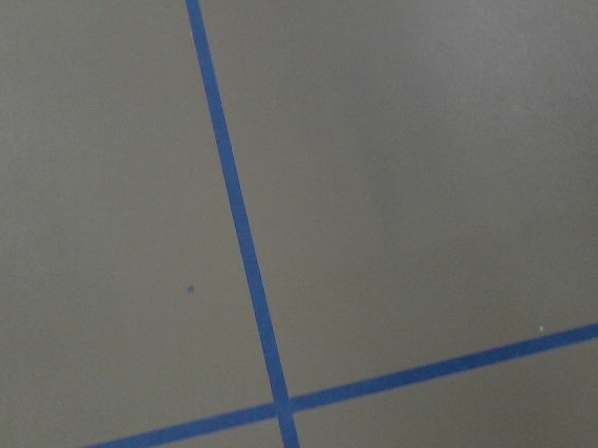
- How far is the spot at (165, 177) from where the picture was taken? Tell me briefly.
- The spot at (165, 177) has a depth from the camera of 33.9 centimeters.
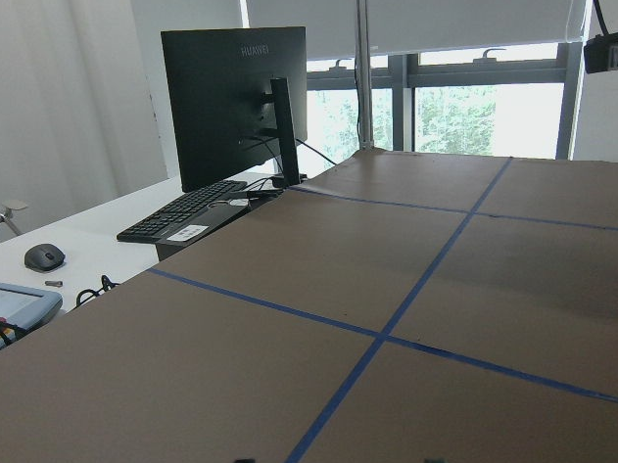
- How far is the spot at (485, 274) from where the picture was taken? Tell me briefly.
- The spot at (485, 274) has a depth from the camera of 61.2 centimeters.
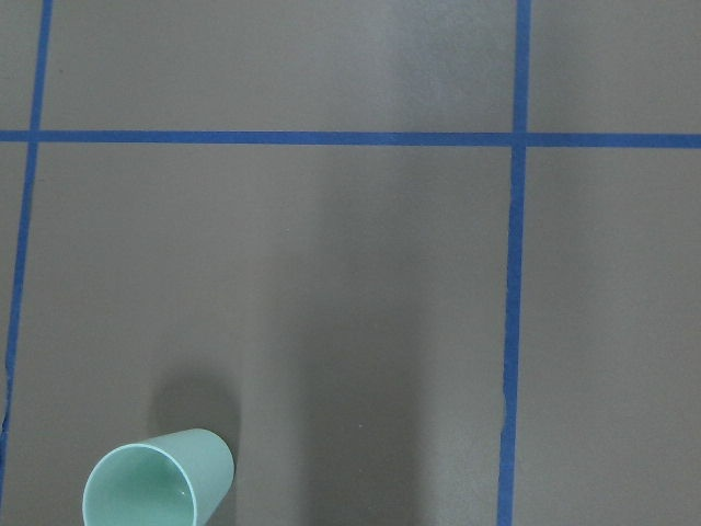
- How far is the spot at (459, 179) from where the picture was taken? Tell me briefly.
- The spot at (459, 179) has a depth from the camera of 37.1 centimeters.
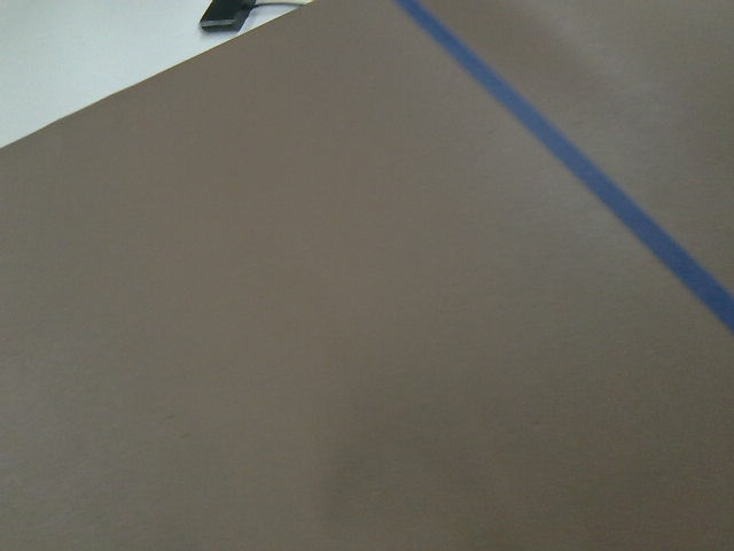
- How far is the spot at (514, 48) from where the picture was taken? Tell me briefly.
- The spot at (514, 48) has a depth from the camera of 28.5 centimeters.
